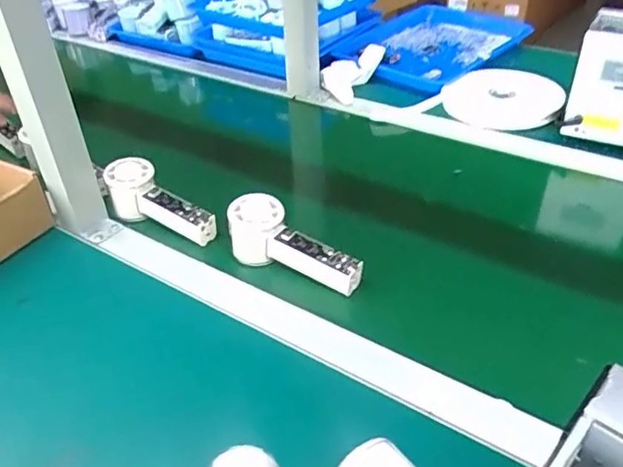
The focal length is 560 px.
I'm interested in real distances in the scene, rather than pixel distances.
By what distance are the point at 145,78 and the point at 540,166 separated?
0.87m

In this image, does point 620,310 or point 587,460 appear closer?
point 587,460

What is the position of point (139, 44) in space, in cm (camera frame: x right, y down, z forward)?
(-37.1, -40.8, 121.2)

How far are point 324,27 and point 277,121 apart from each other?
0.20 meters

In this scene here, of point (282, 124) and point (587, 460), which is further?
point (282, 124)

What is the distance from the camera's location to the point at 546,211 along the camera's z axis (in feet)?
2.90

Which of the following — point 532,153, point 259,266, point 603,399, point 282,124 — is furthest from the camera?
point 282,124

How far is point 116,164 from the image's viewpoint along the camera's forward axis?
2.191 feet

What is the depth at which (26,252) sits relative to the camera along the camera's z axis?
25.55 inches

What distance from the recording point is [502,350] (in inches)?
37.37

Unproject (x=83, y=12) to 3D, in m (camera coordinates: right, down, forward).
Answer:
(-0.536, -0.521, 1.317)

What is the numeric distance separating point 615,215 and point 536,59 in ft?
1.33

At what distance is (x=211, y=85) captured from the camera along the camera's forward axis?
116.0cm

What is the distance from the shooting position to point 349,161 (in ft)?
3.20

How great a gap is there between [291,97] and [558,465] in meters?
0.79

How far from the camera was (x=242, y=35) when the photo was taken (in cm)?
105.6

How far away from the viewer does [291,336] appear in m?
0.55

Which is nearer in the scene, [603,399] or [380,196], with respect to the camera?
[603,399]

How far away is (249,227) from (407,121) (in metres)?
0.43

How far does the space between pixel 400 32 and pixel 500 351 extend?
671 millimetres

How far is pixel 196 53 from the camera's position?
45.43 inches

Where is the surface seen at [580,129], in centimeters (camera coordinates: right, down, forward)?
(37.0, -14.3, 77.1)

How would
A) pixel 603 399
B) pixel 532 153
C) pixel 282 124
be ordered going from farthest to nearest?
pixel 282 124, pixel 532 153, pixel 603 399
